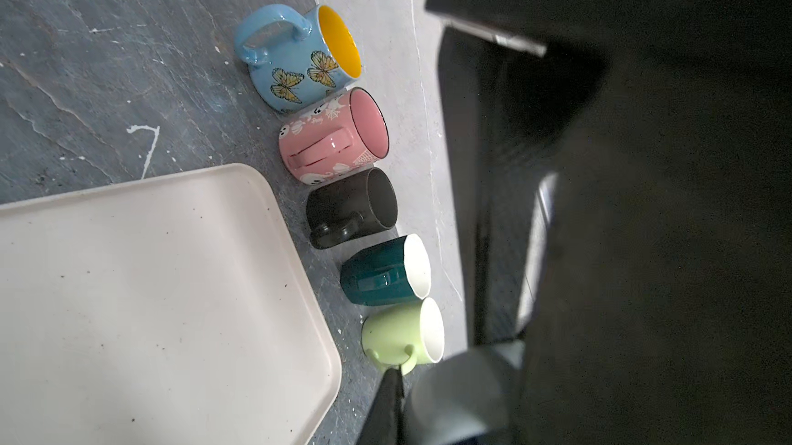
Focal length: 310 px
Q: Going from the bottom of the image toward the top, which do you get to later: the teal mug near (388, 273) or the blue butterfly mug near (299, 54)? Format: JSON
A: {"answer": "the blue butterfly mug"}
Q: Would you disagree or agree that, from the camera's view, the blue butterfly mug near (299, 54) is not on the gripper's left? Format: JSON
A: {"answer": "disagree"}
